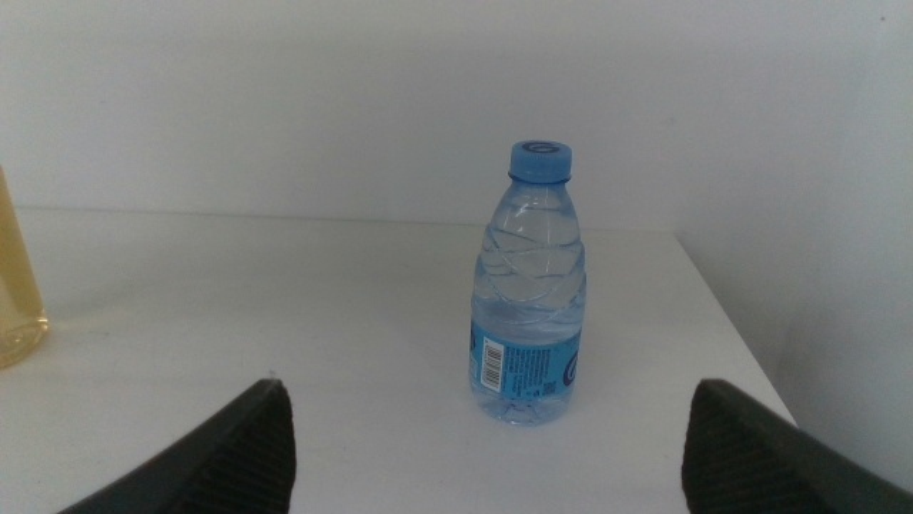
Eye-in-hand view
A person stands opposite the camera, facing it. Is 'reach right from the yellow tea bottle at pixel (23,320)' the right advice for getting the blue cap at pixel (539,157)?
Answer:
No.
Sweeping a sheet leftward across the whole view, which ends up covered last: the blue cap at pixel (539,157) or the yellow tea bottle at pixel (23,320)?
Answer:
The yellow tea bottle.
